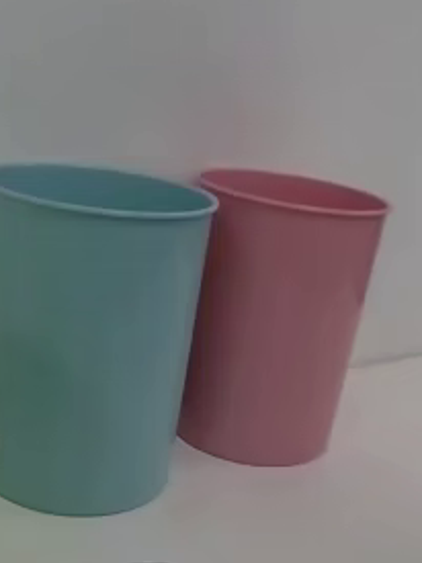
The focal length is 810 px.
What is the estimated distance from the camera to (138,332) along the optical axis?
53.2 centimetres

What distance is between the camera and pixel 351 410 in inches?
32.07

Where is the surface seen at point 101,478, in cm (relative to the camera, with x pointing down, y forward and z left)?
(13.9, 55.5, 7.8)

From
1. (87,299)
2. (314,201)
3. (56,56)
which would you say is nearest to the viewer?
(87,299)

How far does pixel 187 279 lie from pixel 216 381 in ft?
0.477

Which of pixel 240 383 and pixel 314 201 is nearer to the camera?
pixel 240 383

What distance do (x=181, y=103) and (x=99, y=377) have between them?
265 millimetres

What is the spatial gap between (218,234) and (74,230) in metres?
0.164

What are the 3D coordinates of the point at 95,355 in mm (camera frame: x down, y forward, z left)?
(49, 526, 76)

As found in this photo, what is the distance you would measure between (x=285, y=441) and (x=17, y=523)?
23.8 cm

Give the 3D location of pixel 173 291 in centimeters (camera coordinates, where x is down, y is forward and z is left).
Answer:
(0.8, 53.7, 2.5)

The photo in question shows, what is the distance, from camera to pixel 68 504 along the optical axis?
0.555 metres

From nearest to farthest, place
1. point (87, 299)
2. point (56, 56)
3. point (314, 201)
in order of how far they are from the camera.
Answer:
point (87, 299) < point (56, 56) < point (314, 201)

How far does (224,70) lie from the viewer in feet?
2.322

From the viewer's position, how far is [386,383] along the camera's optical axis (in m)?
0.907

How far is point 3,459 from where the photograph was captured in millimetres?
563

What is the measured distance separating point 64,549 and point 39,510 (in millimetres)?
49

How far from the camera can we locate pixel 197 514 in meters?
0.582

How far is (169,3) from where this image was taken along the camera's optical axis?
2.161 ft

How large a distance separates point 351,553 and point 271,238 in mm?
240

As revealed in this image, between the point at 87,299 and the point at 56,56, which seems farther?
the point at 56,56

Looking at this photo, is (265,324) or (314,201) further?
(314,201)

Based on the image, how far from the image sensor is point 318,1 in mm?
746
